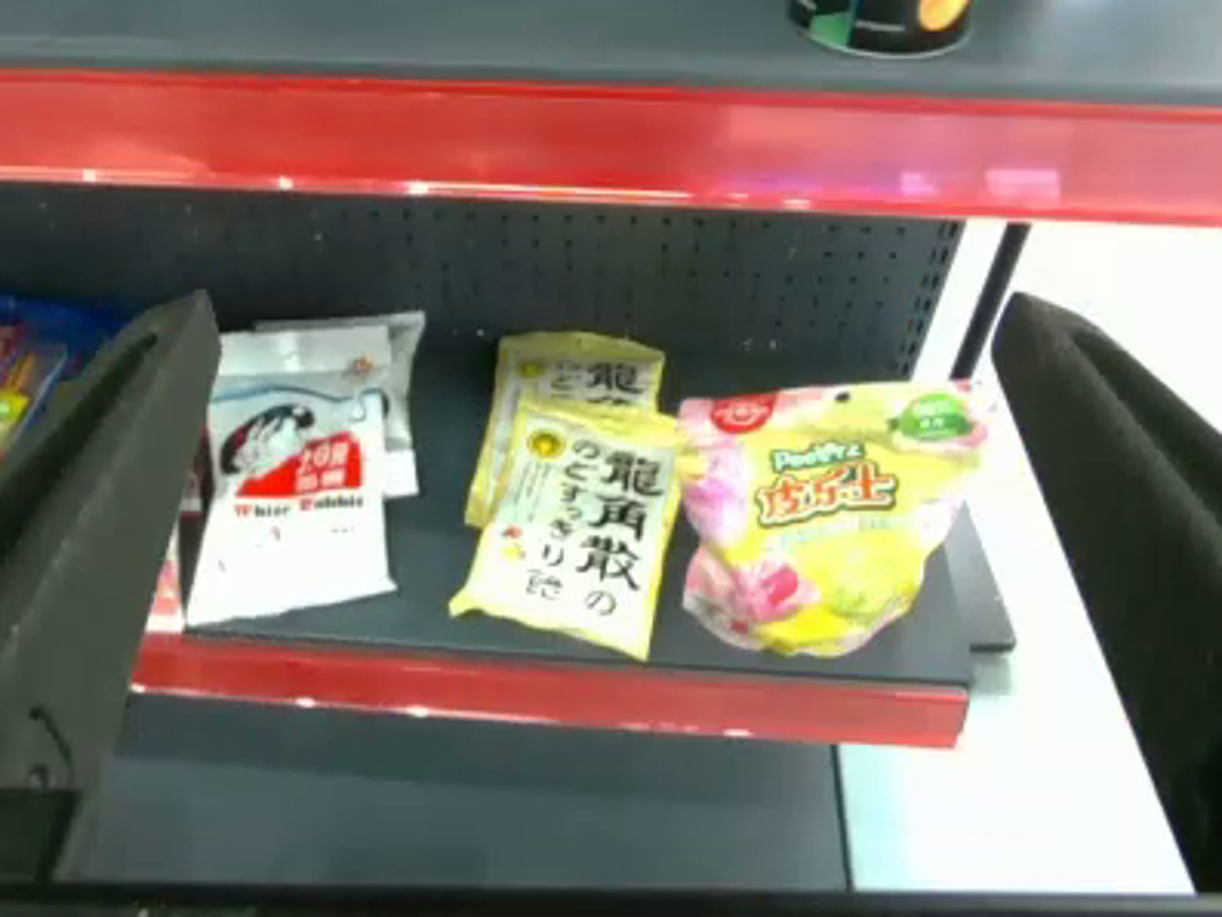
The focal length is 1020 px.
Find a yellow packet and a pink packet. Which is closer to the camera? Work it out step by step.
Yellow packet: pixel (583, 493), depth ≈ 70.8 cm
Pink packet: pixel (820, 518), depth ≈ 58.2 cm
Depths: 58.2 < 70.8
Answer: pink packet
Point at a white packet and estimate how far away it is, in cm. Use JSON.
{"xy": [297, 475], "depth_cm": 70.3}
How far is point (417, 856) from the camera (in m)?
0.947
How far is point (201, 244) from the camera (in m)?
0.809
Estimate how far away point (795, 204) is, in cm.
34.8
